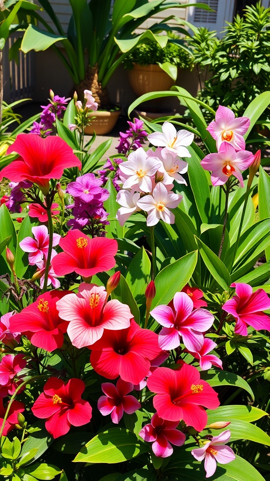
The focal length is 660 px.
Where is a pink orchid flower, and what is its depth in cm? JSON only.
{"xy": [182, 323], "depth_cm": 118.5}
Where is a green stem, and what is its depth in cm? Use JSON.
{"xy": [49, 245], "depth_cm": 116.6}
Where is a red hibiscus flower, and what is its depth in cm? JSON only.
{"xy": [182, 395], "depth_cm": 112.6}
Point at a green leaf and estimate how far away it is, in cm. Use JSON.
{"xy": [111, 447], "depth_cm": 113.2}
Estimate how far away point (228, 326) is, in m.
1.320
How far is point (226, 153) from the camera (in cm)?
130.6
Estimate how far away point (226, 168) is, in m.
1.324
